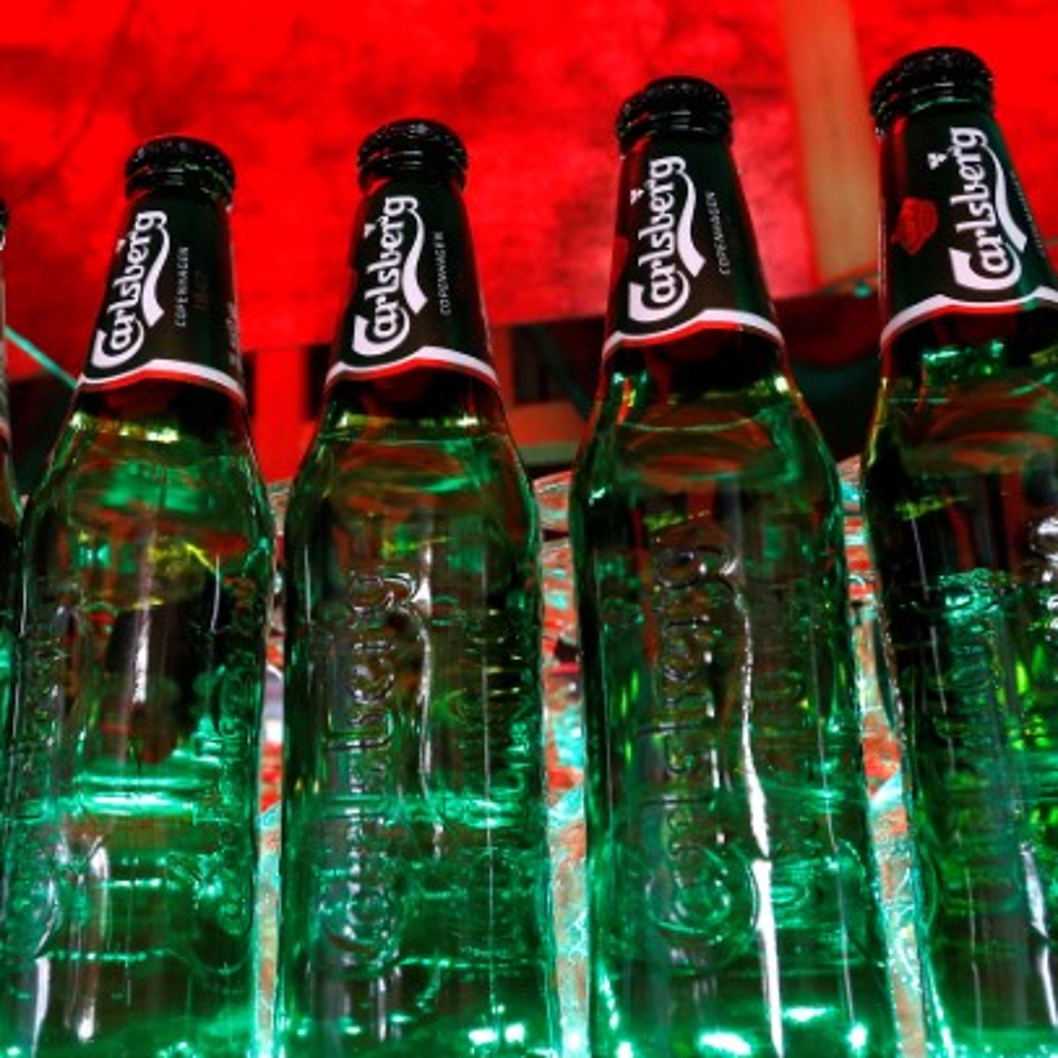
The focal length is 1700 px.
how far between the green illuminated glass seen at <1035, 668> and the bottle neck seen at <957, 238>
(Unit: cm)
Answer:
10 cm
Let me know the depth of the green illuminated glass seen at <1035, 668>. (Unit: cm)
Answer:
34 cm
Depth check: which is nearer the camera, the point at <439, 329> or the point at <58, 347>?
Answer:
the point at <439, 329>
